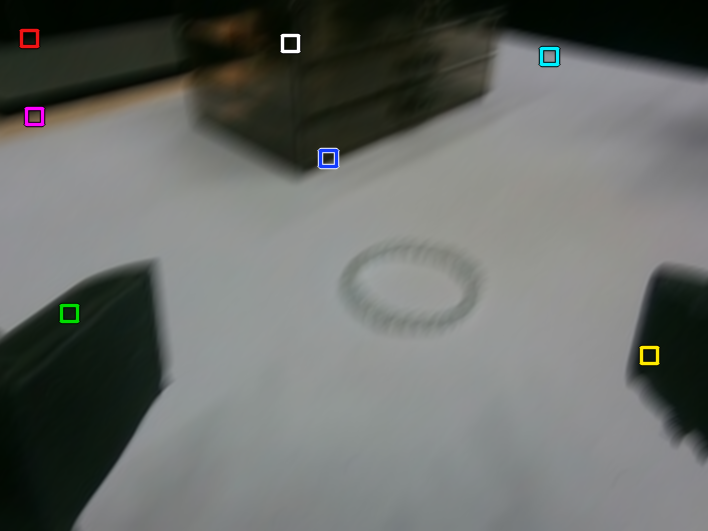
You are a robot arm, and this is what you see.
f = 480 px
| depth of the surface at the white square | 27.6 centimeters |
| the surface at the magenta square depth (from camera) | 39.4 centimeters |
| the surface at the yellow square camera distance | 8.5 centimeters |
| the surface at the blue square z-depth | 33.3 centimeters |
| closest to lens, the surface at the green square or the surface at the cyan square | The surface at the green square |
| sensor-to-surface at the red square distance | 145.5 centimeters |
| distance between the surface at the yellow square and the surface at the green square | 9.6 centimeters |
